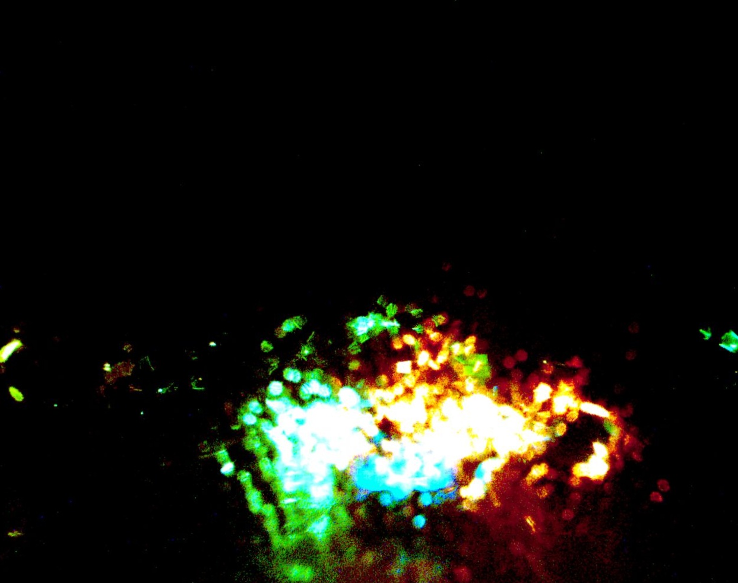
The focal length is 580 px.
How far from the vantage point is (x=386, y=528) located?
23.9 ft

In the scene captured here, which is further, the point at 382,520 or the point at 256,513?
the point at 256,513

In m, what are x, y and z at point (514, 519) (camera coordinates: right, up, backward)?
(1.94, -2.94, -7.13)

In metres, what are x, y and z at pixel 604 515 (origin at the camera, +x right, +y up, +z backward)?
(3.23, -2.96, -7.24)

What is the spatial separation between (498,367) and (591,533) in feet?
138

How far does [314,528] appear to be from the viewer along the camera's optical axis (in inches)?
295

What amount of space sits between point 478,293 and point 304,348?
3586 cm

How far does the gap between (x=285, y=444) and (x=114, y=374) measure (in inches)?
422

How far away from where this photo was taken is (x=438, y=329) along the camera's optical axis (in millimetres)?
52219

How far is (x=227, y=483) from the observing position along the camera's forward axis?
463 inches

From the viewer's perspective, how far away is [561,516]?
23.9 ft

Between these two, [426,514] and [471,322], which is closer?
[426,514]

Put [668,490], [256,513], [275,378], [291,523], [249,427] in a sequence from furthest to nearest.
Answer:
1. [275,378]
2. [249,427]
3. [668,490]
4. [256,513]
5. [291,523]

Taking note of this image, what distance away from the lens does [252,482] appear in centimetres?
1176

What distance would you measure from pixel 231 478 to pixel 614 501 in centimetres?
846

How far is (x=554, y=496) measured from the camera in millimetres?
8910

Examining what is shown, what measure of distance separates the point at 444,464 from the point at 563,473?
189 inches

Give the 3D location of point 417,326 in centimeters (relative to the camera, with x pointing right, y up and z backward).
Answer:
(450, -301, -5233)

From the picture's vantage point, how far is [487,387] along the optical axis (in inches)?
2006

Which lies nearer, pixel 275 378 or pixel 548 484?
pixel 548 484

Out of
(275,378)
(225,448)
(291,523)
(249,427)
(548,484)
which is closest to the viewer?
(291,523)

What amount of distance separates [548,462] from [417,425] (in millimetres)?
4998

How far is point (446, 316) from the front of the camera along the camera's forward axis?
52.2 meters
